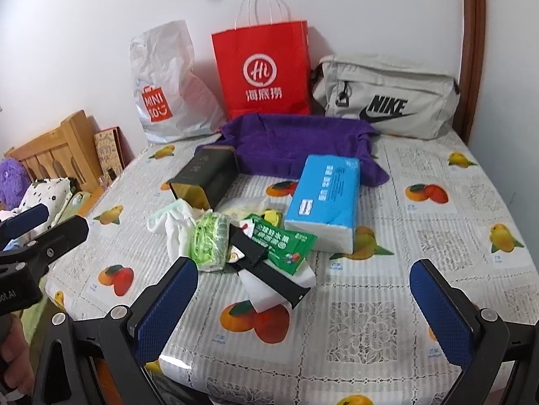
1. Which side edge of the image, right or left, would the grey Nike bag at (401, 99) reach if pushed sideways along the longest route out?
left
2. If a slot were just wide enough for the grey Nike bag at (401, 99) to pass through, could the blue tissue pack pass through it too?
yes
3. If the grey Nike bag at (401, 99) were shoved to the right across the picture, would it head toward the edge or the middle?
the edge
